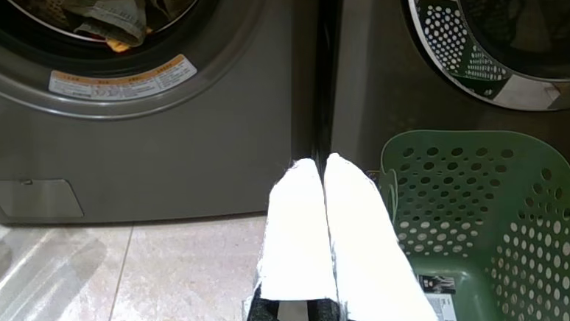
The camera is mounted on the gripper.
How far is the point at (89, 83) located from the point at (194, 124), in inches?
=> 7.2in
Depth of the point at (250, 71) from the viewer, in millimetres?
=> 770mm
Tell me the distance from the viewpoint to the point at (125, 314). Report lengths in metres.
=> 0.853m
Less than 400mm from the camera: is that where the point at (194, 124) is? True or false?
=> False
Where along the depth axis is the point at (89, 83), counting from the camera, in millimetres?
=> 790mm
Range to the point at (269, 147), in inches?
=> 35.0in
